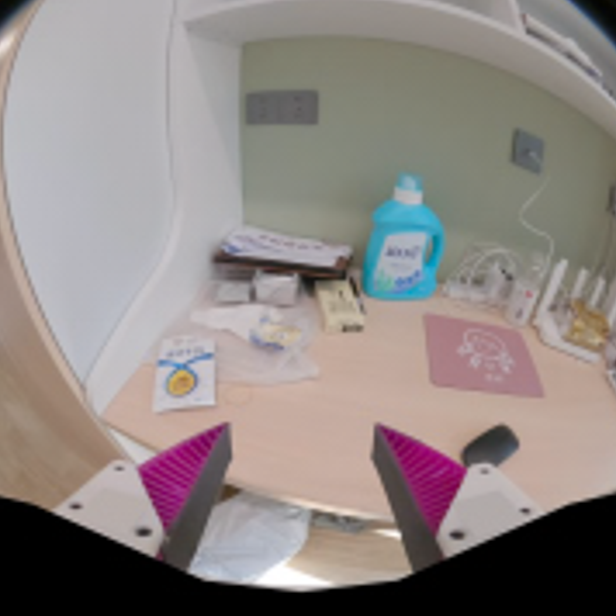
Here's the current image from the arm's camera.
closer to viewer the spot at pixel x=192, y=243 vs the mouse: the mouse
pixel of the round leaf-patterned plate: round leaf-patterned plate not visible
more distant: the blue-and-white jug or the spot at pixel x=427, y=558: the blue-and-white jug
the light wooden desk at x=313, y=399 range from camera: 43.6 cm
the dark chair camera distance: can't see any dark chair
